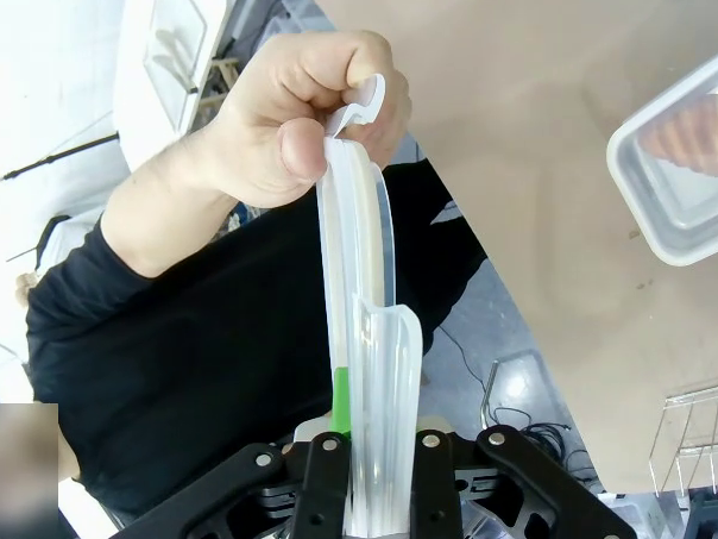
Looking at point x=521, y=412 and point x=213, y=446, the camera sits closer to point x=213, y=446.
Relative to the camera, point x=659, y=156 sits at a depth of 32 centimetres.
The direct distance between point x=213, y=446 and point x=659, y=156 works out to 55 centimetres.
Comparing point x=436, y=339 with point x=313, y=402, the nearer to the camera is point x=313, y=402.
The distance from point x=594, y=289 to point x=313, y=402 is 36 centimetres.
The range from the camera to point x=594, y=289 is 44 centimetres.
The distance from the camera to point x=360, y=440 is 10 centimetres.
